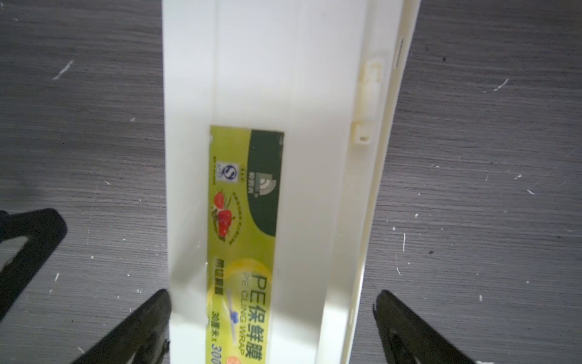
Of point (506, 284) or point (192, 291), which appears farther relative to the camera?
point (506, 284)

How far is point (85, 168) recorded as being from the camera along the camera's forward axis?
17.6 cm

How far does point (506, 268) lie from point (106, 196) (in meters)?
0.357

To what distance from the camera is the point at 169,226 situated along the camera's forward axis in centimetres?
8.9

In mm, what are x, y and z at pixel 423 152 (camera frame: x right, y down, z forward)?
(112, -23, 164)

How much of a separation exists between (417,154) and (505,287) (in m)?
0.144

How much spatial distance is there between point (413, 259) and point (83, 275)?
309 millimetres

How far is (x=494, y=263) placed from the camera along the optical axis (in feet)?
0.587

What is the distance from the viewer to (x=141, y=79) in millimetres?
161

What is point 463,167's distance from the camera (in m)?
0.165

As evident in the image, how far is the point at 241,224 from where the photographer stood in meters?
0.083

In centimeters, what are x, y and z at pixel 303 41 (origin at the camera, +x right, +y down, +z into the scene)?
(0.6, -4.2, 6.5)

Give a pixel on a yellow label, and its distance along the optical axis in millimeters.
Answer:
(245,220), 82 millimeters

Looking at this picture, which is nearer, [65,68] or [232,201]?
[232,201]

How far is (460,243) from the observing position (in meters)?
0.176

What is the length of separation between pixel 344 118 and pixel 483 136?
0.540 ft

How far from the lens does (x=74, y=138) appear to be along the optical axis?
17.1 centimetres

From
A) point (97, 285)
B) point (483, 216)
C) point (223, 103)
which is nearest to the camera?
point (223, 103)
